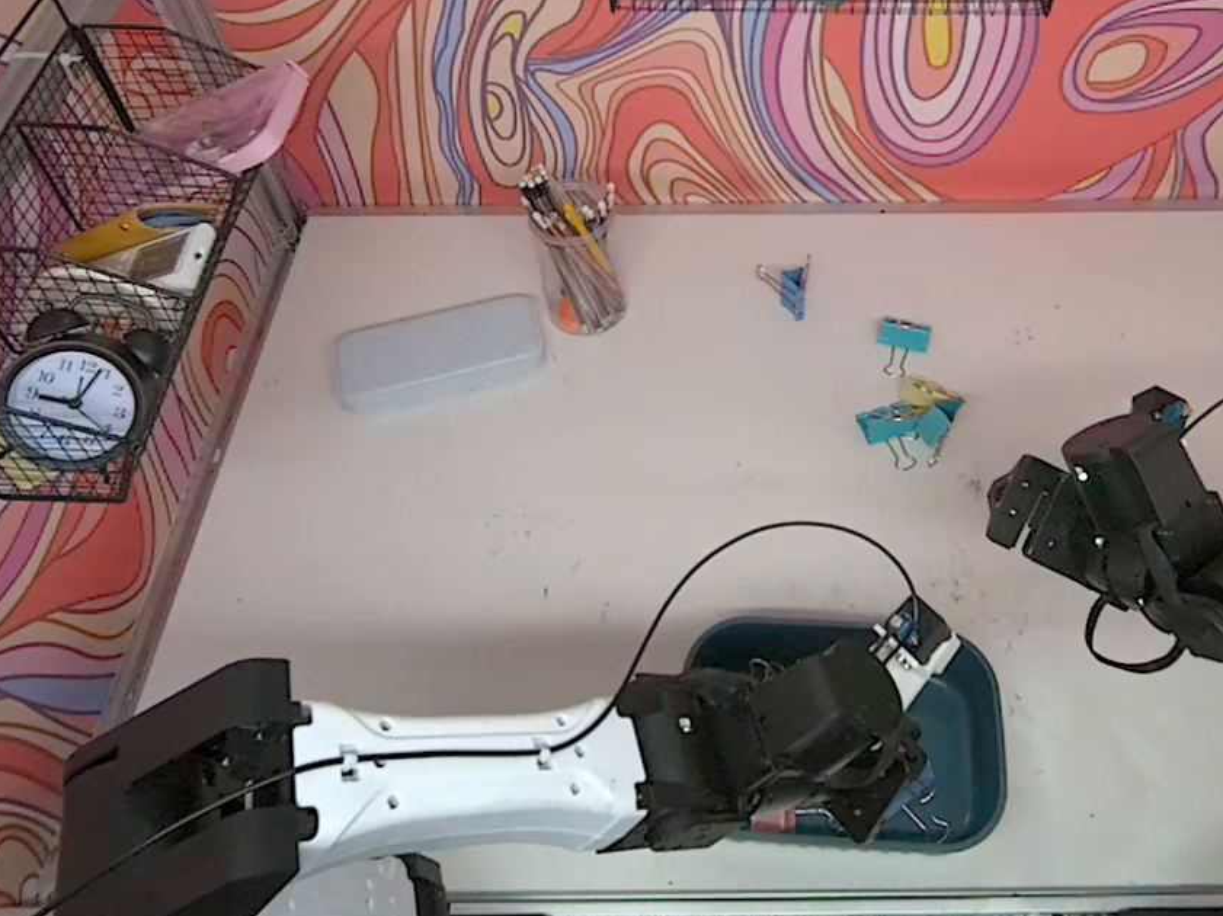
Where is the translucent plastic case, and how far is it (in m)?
(441, 354), 1.086 m
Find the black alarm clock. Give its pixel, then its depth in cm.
(74, 400), 69.0 cm
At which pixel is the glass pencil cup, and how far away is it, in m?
(583, 266), 1.054 m
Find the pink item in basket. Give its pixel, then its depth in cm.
(236, 125), 78.5 cm
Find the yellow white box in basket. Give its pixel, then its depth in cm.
(167, 244), 75.9 cm
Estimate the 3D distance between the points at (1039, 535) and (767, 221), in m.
0.61
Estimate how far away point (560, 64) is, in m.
1.12
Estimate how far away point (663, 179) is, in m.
1.23
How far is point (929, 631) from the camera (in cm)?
67.8
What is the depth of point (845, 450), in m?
1.02
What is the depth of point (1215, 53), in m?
1.12
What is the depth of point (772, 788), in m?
0.61
